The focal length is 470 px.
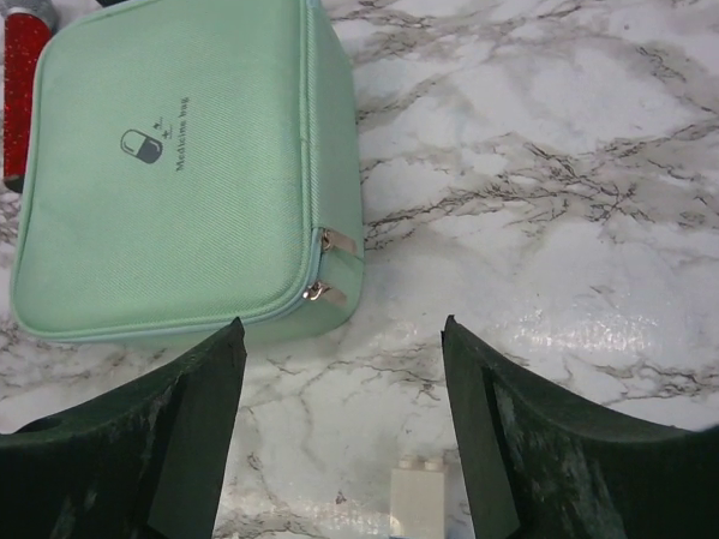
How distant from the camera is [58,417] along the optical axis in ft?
0.266

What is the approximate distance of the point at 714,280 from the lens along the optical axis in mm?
285

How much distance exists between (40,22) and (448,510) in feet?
1.934

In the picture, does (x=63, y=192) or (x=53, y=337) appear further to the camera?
(x=63, y=192)

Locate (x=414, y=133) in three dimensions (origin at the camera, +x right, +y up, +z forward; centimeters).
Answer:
(4.3, 10.5, 36.5)

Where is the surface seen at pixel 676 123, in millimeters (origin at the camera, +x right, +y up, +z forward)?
(213, 99, 313)

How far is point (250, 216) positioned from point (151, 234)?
6.9cm

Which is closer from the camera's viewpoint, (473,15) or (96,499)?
(96,499)

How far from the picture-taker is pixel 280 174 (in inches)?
10.90

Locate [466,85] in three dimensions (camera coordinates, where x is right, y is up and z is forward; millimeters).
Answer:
(82, 142, 362)

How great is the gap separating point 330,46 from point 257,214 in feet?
0.469

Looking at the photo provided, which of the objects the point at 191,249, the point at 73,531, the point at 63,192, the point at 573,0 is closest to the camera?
the point at 73,531

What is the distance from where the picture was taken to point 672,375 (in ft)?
0.916

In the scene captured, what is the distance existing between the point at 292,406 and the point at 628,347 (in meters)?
0.228

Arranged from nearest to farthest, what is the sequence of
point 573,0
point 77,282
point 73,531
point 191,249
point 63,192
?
point 73,531, point 191,249, point 77,282, point 63,192, point 573,0

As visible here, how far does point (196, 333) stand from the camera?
11.14 inches

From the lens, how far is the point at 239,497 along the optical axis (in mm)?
335

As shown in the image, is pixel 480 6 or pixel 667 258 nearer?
pixel 667 258

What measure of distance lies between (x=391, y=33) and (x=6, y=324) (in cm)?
43.5

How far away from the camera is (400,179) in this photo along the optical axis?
0.359 m

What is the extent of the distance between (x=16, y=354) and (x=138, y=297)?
0.757ft

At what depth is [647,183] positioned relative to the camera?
12.17 inches

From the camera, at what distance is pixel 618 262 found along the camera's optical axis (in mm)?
303
